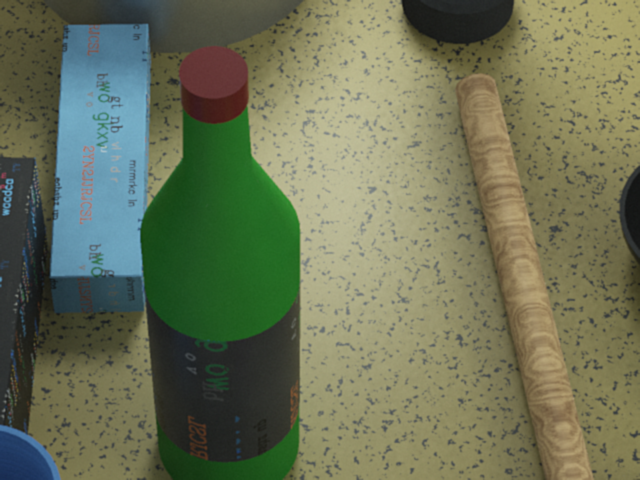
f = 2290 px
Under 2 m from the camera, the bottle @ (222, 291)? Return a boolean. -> True
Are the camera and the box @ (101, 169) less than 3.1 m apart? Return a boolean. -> True
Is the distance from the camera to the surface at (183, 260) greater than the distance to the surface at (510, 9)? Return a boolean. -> False
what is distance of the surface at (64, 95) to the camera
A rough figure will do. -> Approximately 1.3 m.
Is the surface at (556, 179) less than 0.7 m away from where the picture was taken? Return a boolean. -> False
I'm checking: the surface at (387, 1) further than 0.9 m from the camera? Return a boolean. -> True
